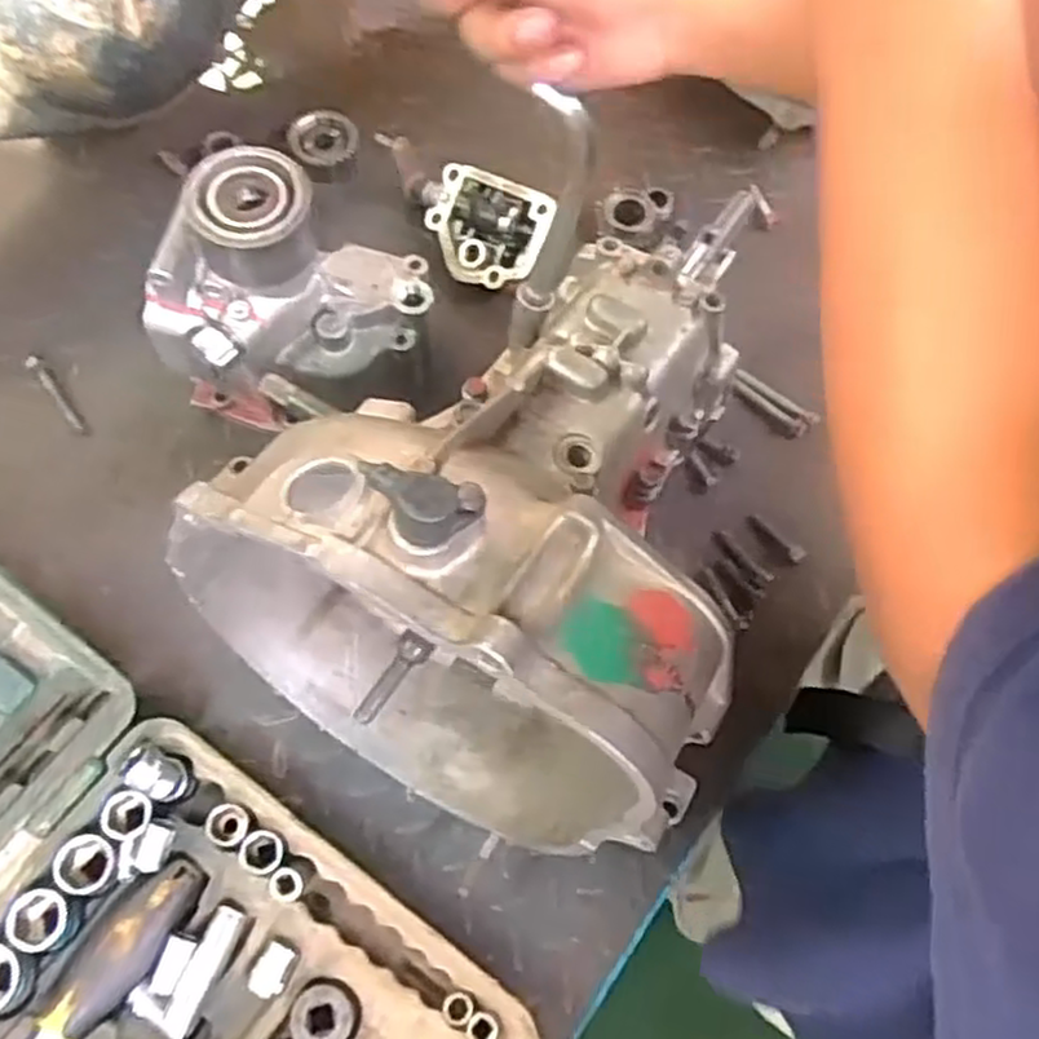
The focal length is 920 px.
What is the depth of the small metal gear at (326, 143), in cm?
77.7
